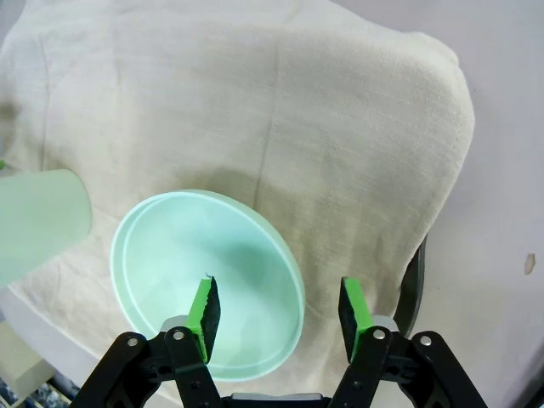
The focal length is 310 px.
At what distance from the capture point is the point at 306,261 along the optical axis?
0.621 ft

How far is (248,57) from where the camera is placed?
165 mm

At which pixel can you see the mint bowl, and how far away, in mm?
[183,257], 166 mm

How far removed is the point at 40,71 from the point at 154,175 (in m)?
0.173

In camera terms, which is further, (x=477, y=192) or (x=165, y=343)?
(x=477, y=192)

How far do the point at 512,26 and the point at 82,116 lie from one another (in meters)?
0.317

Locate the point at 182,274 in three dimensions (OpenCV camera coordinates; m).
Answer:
(-0.054, 0.037, 0.169)

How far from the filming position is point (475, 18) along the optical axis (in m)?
0.132

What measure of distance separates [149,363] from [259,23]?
0.179m

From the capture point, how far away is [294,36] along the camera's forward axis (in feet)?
0.501

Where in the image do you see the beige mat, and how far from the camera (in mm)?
[365,195], 171 mm

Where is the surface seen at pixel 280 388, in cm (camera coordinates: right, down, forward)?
(0.4, 14.1, 21.6)

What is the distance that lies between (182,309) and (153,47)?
0.173 m

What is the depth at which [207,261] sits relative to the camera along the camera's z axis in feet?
0.544

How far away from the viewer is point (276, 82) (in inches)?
6.55

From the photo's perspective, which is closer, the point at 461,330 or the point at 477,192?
the point at 477,192

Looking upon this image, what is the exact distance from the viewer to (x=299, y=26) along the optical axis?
0.501 ft

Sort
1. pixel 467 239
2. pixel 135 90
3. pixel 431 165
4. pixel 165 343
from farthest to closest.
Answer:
pixel 135 90 → pixel 467 239 → pixel 431 165 → pixel 165 343

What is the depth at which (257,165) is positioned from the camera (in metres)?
0.185
